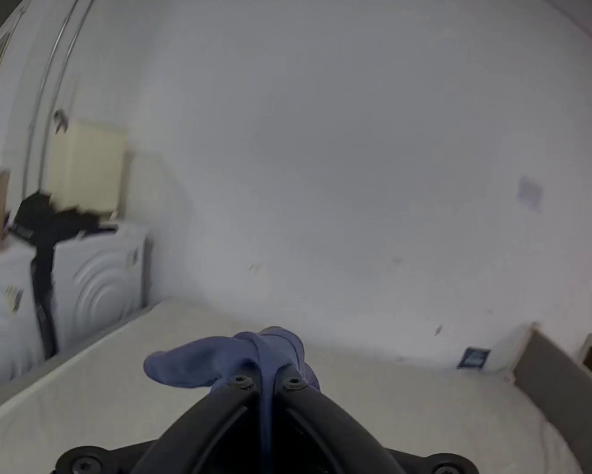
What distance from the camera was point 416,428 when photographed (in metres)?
0.649

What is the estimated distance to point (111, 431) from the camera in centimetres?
39.5

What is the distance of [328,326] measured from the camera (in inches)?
47.06

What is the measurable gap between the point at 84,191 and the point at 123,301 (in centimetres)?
58.1

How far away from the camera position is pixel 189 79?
1.167 m

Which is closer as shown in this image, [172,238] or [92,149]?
[92,149]

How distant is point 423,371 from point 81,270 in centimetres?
157.9

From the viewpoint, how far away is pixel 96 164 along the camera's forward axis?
96.8cm

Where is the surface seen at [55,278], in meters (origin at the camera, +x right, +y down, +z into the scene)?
(-0.856, 0.136, 0.632)

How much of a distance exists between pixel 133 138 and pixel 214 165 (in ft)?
2.004

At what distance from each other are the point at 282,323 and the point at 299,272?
0.283 meters

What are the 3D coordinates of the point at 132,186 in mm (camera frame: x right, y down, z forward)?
(-956, -316, 1296)

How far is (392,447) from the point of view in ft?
1.842

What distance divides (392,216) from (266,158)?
633 mm

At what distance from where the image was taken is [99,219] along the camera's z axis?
3.166 feet

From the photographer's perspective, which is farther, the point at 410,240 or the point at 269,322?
the point at 269,322

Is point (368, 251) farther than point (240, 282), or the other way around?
point (240, 282)

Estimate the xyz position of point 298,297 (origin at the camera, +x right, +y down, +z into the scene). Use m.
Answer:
(0.016, 0.291, 1.205)

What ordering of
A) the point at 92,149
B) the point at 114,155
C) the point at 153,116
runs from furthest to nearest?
1. the point at 153,116
2. the point at 114,155
3. the point at 92,149

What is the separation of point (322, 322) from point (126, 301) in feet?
3.288

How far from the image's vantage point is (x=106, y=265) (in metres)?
0.913

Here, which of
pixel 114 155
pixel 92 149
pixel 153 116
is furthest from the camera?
pixel 153 116

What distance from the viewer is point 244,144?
116.8cm
